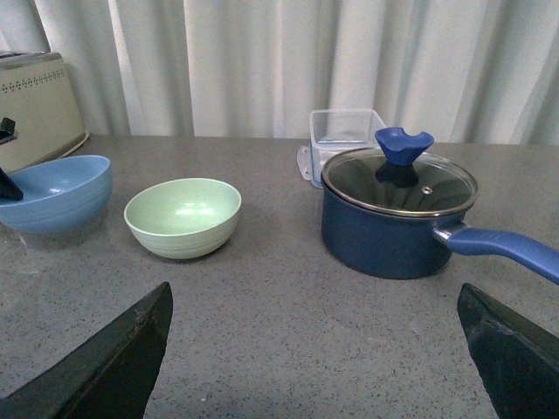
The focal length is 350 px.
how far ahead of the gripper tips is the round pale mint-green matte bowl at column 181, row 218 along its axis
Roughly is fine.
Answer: approximately 32 centimeters
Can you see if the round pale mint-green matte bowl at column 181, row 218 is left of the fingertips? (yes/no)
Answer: yes
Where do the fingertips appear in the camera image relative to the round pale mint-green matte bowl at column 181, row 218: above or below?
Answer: below
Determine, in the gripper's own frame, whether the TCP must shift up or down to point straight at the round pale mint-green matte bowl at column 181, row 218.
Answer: down
